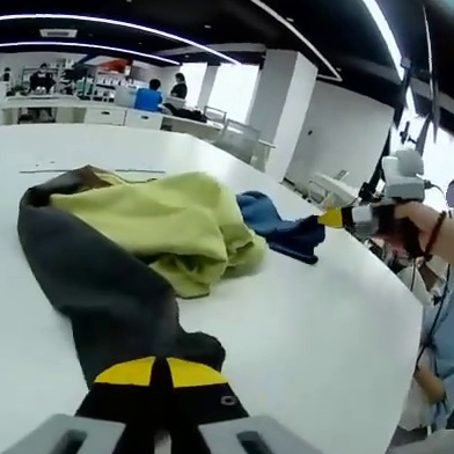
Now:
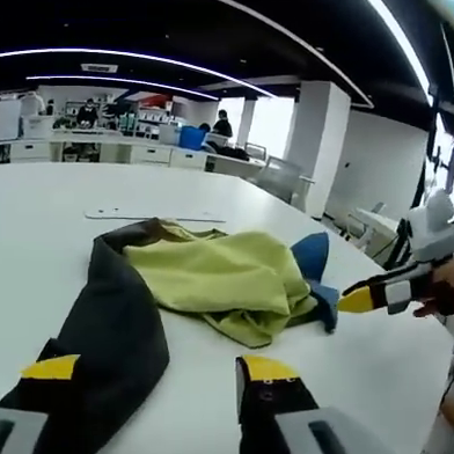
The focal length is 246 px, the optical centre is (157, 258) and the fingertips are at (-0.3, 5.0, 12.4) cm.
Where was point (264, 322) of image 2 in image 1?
[197, 268]
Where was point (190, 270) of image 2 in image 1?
[117, 214]
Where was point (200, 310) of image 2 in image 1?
[129, 254]
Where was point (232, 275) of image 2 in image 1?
[161, 217]
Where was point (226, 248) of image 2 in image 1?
[156, 191]
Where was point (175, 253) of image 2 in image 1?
[102, 198]
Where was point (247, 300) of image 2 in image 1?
[176, 243]
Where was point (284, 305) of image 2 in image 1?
[219, 249]
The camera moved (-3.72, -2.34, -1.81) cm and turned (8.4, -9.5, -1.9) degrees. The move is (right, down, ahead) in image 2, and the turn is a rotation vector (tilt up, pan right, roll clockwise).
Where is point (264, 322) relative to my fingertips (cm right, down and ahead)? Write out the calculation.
Same point in image 1: (197, 268)
Lens distortion: too large to triangulate
Depth ≈ 23.1 cm
Right of the camera ≈ 11.0 cm
Down from the camera ≈ 6.6 cm
Offset = (right, down, depth) − fingertips = (11.0, 6.6, 23.1) − (-0.3, 5.0, 12.4) = (11.3, 1.6, 10.7) cm
Between the fingers? no
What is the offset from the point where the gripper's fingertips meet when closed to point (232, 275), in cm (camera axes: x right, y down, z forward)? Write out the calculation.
Same point in image 1: (161, 217)
Lens distortion: too large to triangulate
Depth ≈ 27.3 cm
Right of the camera ≈ 8.6 cm
Down from the camera ≈ 1.9 cm
Offset = (right, down, depth) − fingertips = (8.6, 1.9, 27.3) − (-0.3, 5.0, 12.4) = (8.9, -3.1, 14.9) cm
Between the fingers? no
